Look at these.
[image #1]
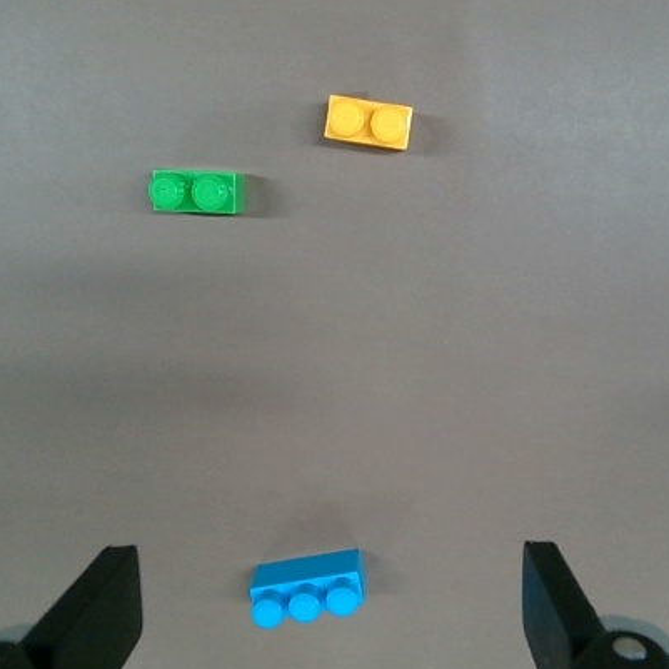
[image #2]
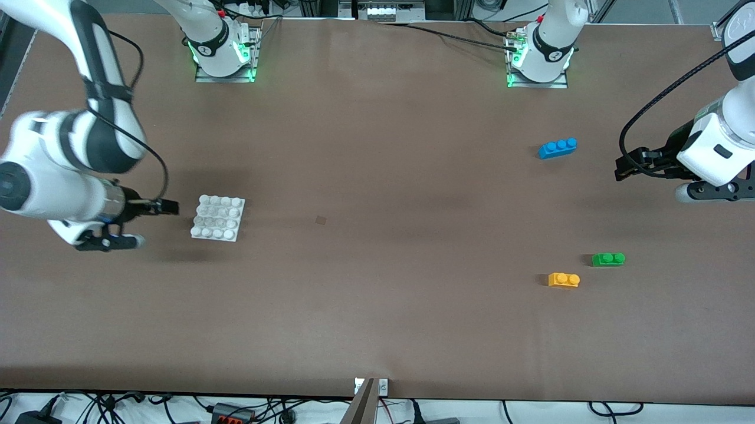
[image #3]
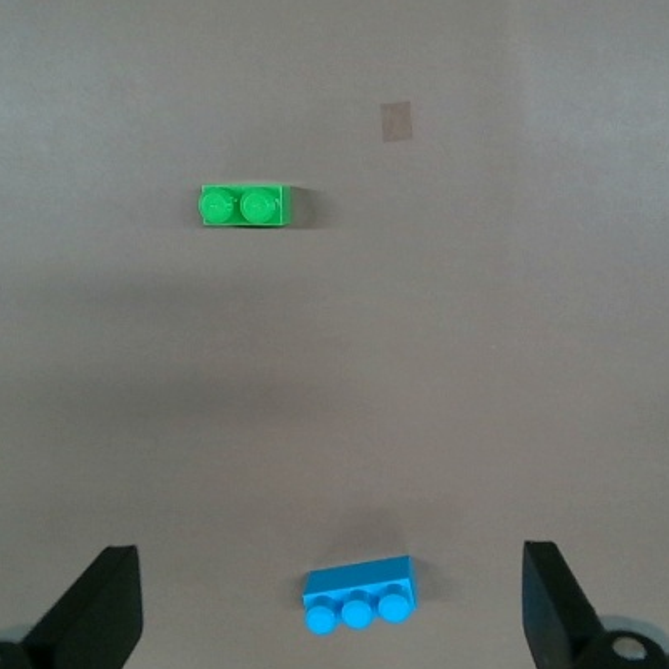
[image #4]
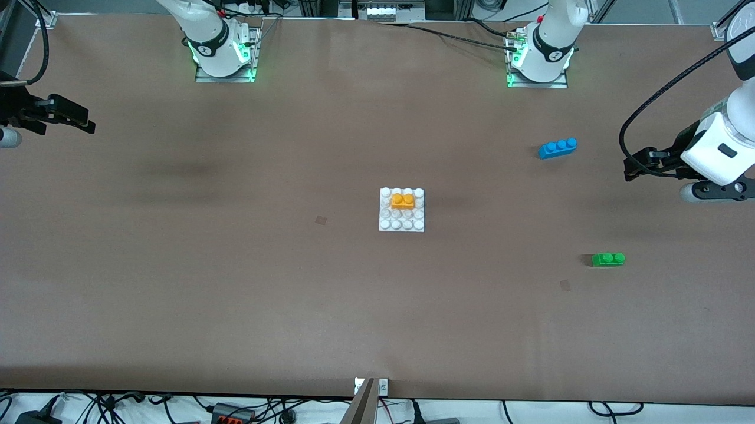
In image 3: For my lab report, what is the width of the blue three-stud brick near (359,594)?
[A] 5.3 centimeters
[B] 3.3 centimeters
A
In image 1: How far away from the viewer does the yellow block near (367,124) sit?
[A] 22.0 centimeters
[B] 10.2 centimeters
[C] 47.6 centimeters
C
